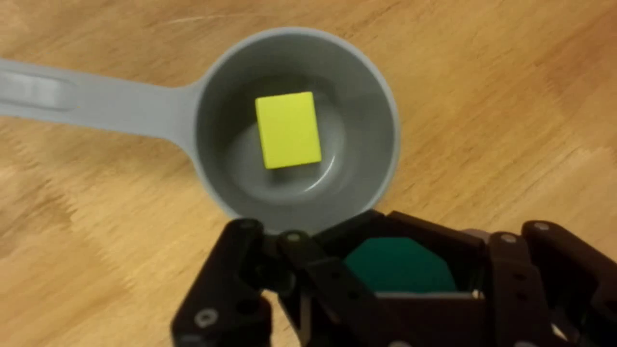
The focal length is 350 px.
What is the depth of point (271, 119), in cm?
16.2
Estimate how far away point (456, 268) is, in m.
0.103
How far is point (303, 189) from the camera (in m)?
0.197
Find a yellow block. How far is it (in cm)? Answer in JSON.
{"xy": [288, 129], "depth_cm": 16.4}
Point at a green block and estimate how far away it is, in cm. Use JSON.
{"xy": [401, 266], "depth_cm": 10.6}
